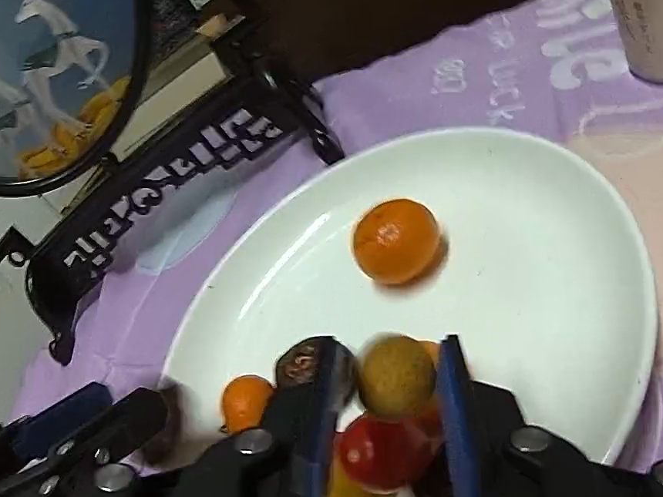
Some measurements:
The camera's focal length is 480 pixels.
Operator: Width across the orange fruit seen at (398, 240), please. Use metres. Leave out the unit.
Robot: 0.044
Operator: Work out how far the plate seen at (543, 282) is from the camera's viewpoint. Use metres. Leave out the unit.
Robot: 0.204
